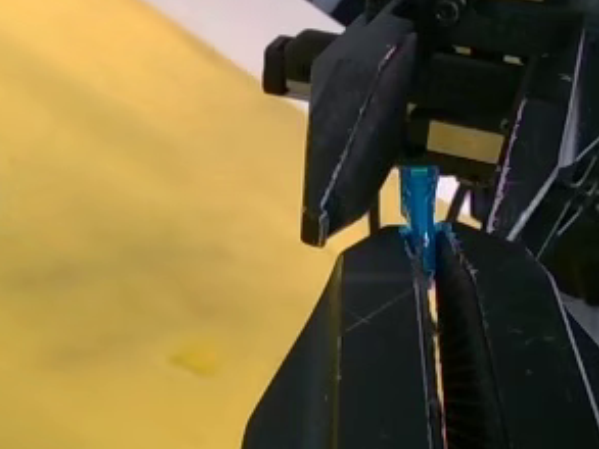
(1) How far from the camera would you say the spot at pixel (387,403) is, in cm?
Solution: Around 6.4 cm.
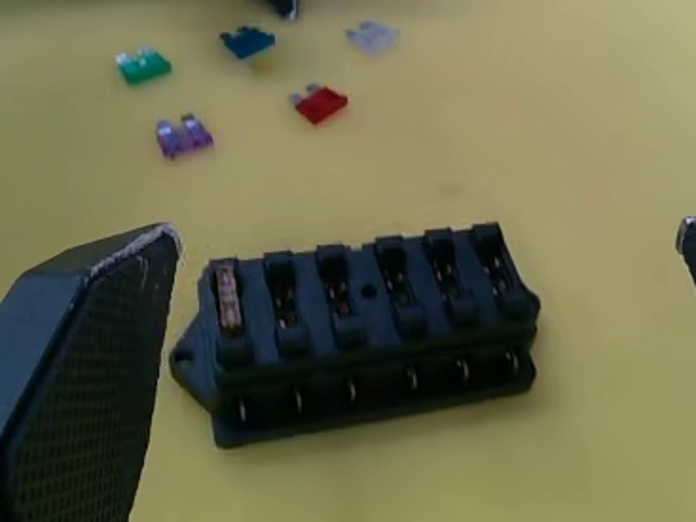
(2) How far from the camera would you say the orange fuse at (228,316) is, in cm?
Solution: Around 20.8 cm.
